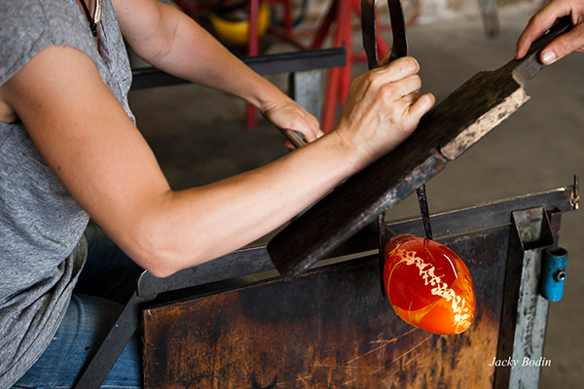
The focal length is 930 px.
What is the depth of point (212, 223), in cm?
93.9
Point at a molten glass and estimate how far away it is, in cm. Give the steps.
Pixel: (428, 285)
Endpoints: (390, 239), (465, 329)
Size in the image = sqrt((465 - 390)**2 + (329 - 239)**2) = 117 px
Real size ~ 12.4 cm
Distance = focal length * real size / size in the image = 930 * 12.4 / 117 = 98.6 cm
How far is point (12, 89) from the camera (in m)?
0.918
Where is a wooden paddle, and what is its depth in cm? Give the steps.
Pixel: (408, 159)
Endpoints: (276, 267), (571, 25)
Size in the image = sqrt((571 - 276)**2 + (267 - 25)**2) = 382 px
Real size ~ 38.6 cm
Distance = focal length * real size / size in the image = 930 * 38.6 / 382 = 94.0 cm
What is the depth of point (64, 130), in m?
0.906
